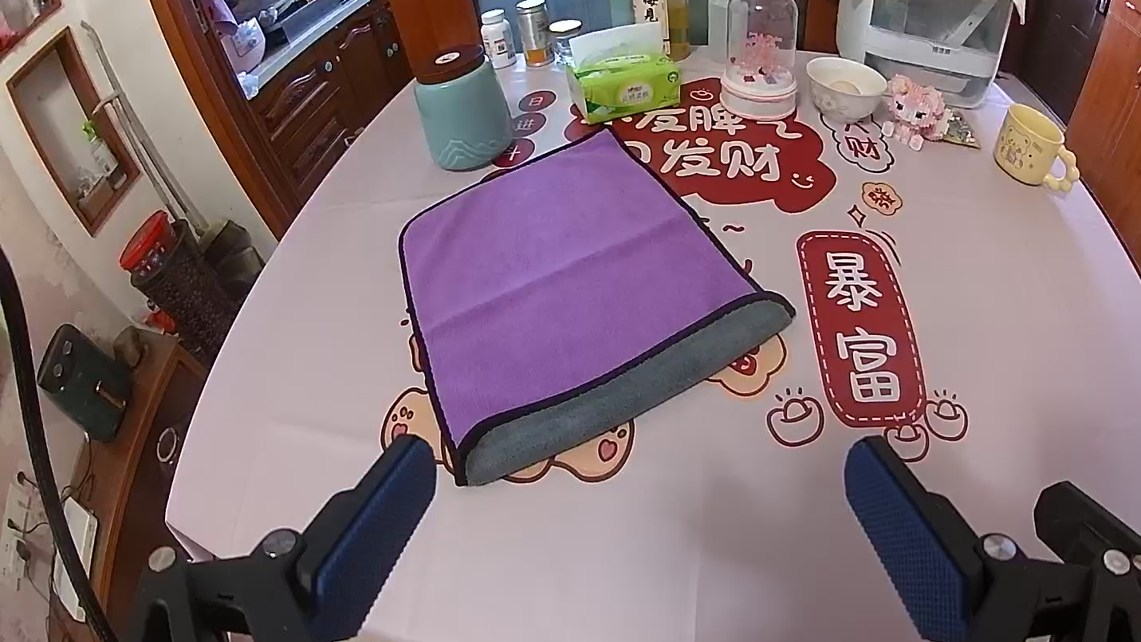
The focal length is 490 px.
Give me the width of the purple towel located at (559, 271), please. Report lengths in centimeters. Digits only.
29.9
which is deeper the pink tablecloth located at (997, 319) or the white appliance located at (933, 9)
white appliance
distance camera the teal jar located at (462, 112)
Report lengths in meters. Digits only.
0.514
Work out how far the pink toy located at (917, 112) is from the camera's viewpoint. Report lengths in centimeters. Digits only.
52.5
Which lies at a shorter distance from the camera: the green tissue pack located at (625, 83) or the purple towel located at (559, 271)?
purple towel
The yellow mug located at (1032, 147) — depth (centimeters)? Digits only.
46.1
